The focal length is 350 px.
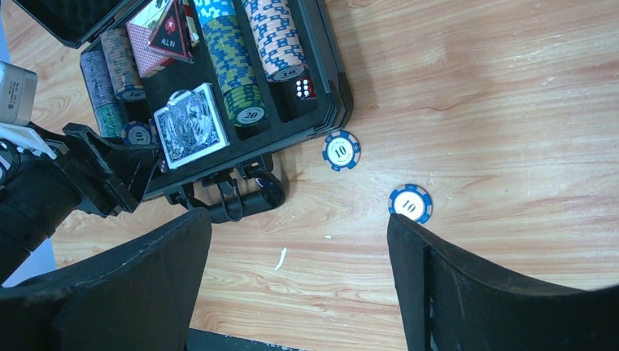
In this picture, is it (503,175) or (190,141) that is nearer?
(503,175)

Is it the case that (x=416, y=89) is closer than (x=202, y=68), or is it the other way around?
(x=416, y=89)

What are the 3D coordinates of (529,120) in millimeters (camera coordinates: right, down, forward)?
(169, -42, 264)

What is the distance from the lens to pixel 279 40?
28.7 cm

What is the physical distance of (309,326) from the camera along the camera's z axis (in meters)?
0.40

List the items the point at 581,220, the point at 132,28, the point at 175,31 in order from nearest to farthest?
1. the point at 581,220
2. the point at 175,31
3. the point at 132,28

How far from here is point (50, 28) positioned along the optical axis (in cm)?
43.2

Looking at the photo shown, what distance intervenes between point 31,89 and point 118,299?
0.843 ft

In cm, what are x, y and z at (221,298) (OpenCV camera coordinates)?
(-11.6, 16.3, 46.3)

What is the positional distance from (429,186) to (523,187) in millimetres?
73

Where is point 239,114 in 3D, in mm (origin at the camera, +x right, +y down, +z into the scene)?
(-65, -57, 324)

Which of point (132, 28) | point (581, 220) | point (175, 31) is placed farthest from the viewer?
point (132, 28)

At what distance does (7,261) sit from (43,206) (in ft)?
0.15

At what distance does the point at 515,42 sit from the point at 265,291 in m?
0.36

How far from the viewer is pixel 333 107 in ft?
0.94

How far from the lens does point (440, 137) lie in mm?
298

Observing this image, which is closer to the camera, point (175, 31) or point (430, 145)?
point (430, 145)

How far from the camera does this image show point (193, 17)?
0.34m

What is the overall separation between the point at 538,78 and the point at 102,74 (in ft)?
1.50

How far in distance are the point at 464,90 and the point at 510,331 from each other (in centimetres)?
26.5

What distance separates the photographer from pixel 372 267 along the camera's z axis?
34.7cm

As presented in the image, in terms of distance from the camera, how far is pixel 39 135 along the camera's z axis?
10.67 inches

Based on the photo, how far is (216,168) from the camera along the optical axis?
36.0 centimetres
